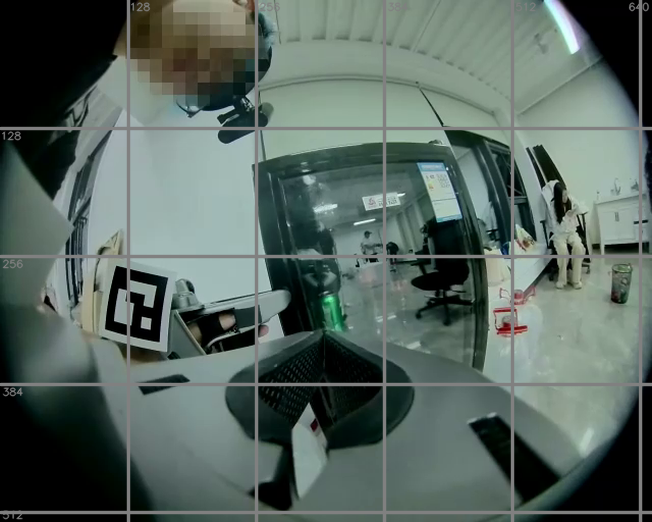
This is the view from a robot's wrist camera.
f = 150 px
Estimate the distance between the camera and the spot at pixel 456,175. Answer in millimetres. The scene depth at the spot at pixel 456,175 is 232mm.
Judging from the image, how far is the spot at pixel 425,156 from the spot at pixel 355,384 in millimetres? Taking depth into account, the spot at pixel 425,156 and the spot at pixel 355,384 are 350mm apart.
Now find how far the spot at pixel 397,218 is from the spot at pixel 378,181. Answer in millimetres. The real-world distance between the spot at pixel 378,181 and the spot at pixel 397,218 is approximately 66mm.
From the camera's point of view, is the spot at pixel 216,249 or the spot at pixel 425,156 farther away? Comparing the spot at pixel 216,249 and the spot at pixel 425,156, the more distant object is the spot at pixel 216,249.
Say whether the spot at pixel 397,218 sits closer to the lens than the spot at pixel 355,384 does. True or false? False.
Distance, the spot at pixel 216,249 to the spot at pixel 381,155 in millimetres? From the spot at pixel 216,249 to the spot at pixel 381,155 it is 967mm.
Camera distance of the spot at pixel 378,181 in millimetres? Looking through the camera, the spot at pixel 378,181 is about 223mm away.
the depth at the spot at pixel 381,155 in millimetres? From the viewpoint of this photo, the spot at pixel 381,155 is 224mm away.
